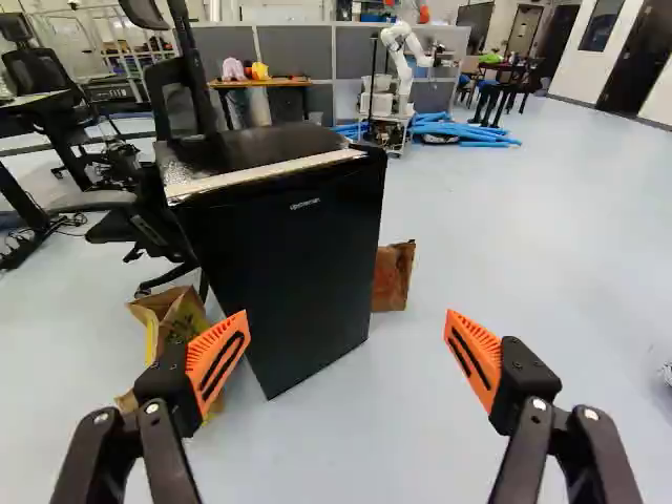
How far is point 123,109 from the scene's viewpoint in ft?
15.209

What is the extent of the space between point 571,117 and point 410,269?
6.207 meters

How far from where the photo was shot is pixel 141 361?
3.379 ft

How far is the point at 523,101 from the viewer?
488.7 centimetres

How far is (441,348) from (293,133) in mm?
986

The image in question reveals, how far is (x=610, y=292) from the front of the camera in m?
1.329

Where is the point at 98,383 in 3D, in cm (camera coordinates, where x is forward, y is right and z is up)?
(95.8, -98.3, -47.7)

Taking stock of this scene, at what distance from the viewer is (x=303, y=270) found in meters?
0.630

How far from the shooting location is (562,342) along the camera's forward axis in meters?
1.100

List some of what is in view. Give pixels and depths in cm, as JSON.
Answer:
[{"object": "pale strip", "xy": [268, 174], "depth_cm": 47.7}, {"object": "black fridge", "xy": [289, 257], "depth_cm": 57.9}, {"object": "wooden-topped table", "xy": [261, 81], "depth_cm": 244.9}]

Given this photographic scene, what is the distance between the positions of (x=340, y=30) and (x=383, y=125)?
3.400ft

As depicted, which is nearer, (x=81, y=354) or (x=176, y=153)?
(x=176, y=153)

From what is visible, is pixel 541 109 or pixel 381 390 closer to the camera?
pixel 381 390

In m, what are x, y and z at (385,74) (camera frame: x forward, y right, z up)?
(2.772, 0.433, 2.110)

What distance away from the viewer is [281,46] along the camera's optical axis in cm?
253.6

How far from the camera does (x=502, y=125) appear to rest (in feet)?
13.629

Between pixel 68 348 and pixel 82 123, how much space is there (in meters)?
2.254

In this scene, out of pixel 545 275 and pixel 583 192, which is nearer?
pixel 545 275
